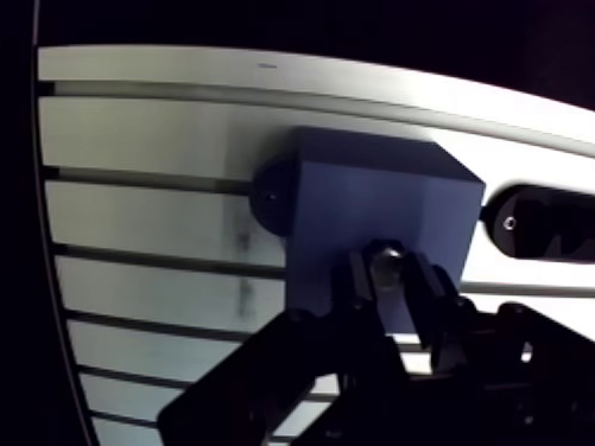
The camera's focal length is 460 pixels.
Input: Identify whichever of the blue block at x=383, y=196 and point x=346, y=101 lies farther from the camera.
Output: point x=346, y=101
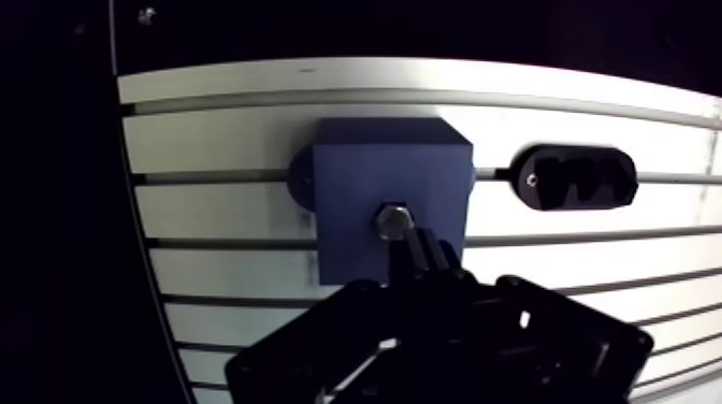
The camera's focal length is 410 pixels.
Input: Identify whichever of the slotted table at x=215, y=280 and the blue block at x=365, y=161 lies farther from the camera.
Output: slotted table
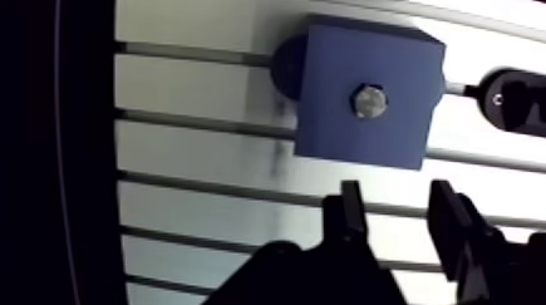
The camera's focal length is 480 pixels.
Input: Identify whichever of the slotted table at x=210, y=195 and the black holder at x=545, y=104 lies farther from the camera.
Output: slotted table
